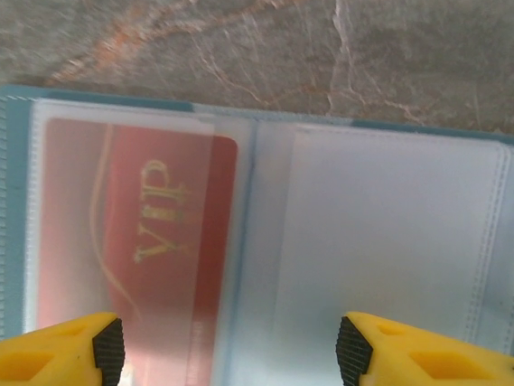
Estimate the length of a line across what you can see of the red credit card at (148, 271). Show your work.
Actual span ≈ 3.4 cm
Opposite edges: (106, 267), (221, 280)
Apparent span = √((221 − 106)² + (280 − 267)²) = 116 px
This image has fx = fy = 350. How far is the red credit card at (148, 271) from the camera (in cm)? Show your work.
Depth = focal length × actual span / apparent span = 350 × 3.4 / 116 = 10.3 cm
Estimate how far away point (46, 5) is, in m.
0.102
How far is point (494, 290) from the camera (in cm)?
9.8
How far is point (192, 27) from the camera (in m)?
0.098
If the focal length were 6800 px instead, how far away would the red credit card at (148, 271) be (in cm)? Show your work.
Depth = focal length × actual span / apparent span = 6800 × 3.4 / 116 = 199.3 cm
